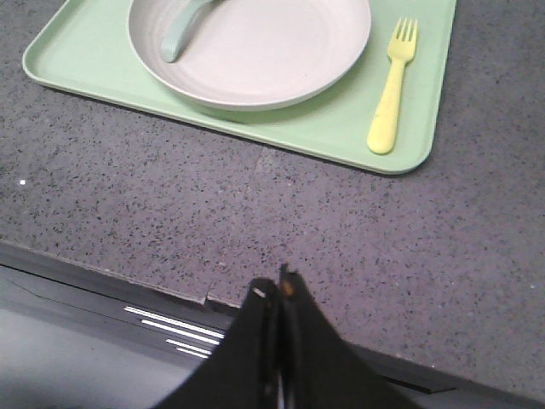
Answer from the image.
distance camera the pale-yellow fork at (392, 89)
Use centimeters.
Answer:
37.0
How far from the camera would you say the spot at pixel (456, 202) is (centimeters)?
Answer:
32.6
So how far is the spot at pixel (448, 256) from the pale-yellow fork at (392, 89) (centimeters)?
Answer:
15.2
